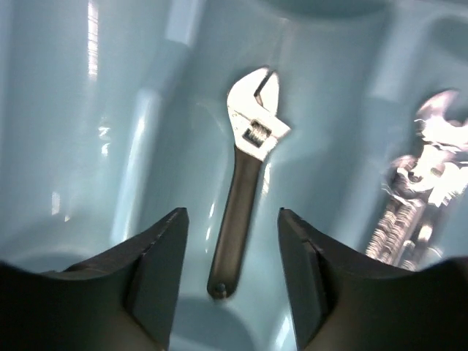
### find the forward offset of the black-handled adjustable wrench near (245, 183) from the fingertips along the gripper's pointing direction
Approximately 0.056 metres.

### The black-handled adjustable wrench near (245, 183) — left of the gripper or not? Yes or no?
No.

